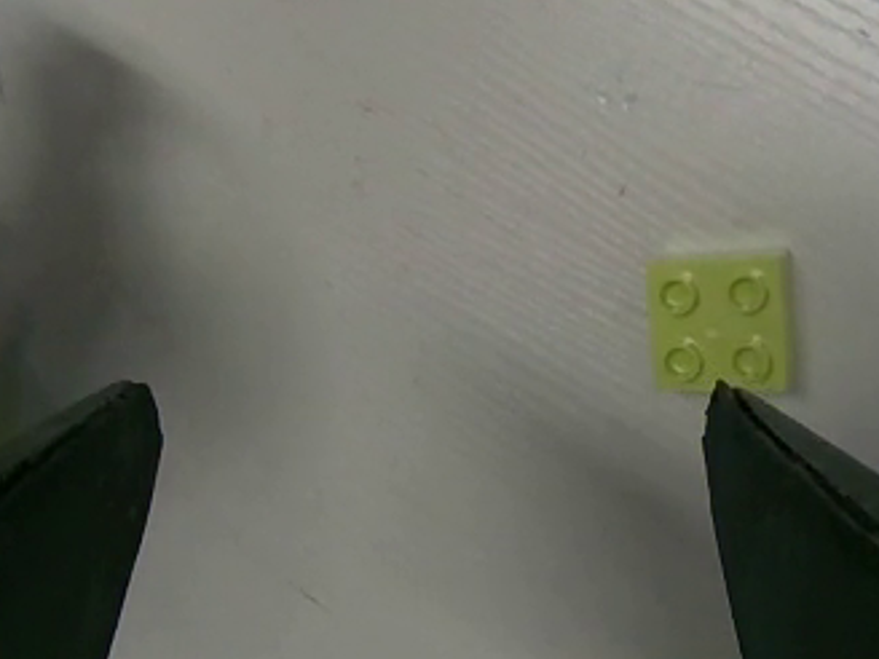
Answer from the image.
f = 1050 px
The approach depth from the fingertips to the small lime green plastic brick @ (x=716, y=309) is about 3 in.
Horizontally, the small lime green plastic brick @ (x=716, y=309) is offset from the gripper to the right.
